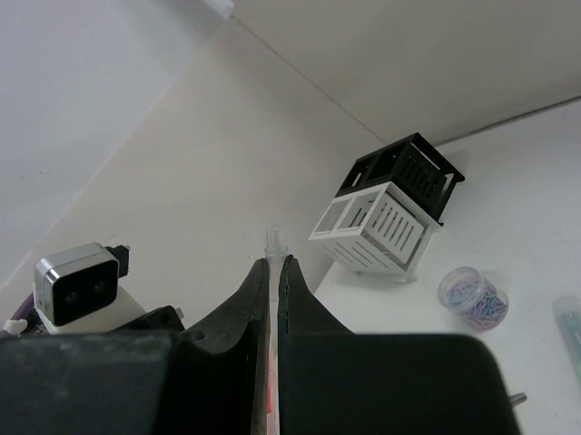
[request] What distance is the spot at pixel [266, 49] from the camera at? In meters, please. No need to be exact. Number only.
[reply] 0.90
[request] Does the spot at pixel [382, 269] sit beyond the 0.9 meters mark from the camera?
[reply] no
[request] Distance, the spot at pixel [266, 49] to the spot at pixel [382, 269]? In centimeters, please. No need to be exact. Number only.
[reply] 63
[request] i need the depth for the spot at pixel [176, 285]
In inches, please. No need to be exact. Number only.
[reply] 31
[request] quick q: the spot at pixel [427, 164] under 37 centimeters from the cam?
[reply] no
